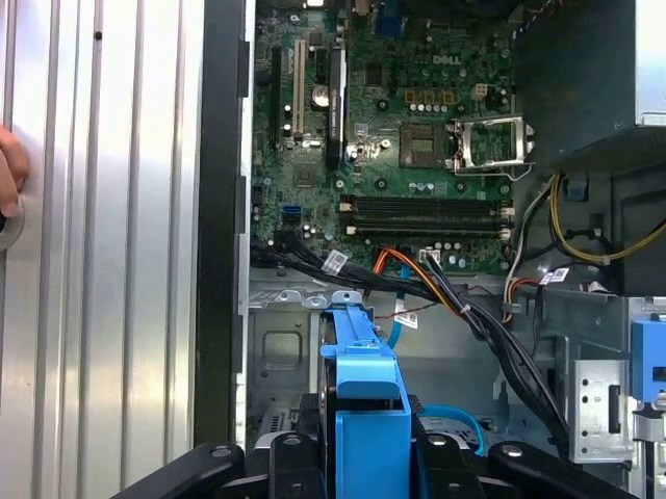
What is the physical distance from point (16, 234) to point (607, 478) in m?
0.508

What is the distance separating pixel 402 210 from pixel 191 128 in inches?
8.53

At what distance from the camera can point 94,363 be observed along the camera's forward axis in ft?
1.258

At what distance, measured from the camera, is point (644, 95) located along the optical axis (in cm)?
25.1

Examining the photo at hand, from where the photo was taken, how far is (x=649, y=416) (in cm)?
24.0

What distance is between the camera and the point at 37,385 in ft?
1.243

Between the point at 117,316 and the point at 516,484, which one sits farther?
the point at 117,316

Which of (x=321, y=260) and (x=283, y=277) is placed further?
(x=283, y=277)

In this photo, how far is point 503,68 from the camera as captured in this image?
392 mm

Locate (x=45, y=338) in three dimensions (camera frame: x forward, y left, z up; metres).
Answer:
(0.381, 0.267, -0.077)

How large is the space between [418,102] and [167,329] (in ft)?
1.050

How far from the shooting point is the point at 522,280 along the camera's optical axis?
0.365 metres

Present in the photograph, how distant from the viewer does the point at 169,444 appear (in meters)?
0.386

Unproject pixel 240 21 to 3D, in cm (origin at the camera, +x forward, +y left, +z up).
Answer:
(22.4, 5.0, 12.9)

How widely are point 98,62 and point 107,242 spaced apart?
0.575 feet

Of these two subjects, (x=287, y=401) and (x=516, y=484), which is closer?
(x=516, y=484)

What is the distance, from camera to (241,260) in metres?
0.226
